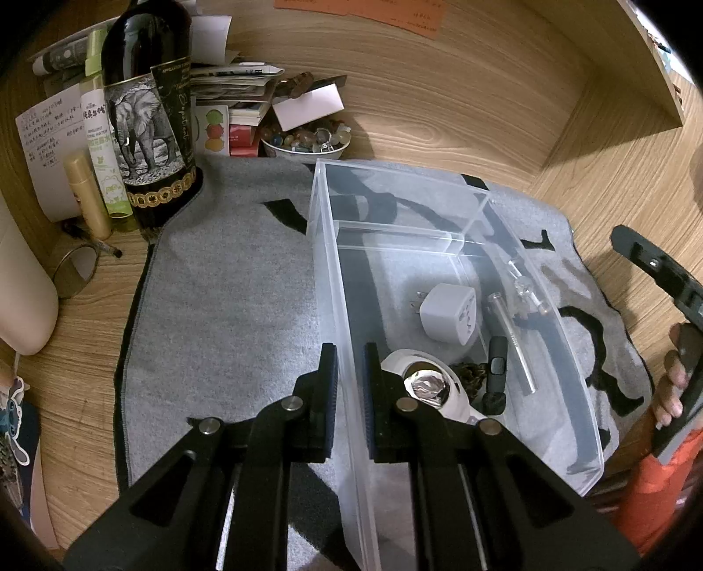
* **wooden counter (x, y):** (439, 114)
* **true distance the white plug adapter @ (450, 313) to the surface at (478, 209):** 4.9 inches
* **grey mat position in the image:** (219, 307)
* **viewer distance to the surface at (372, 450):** 2.6 inches
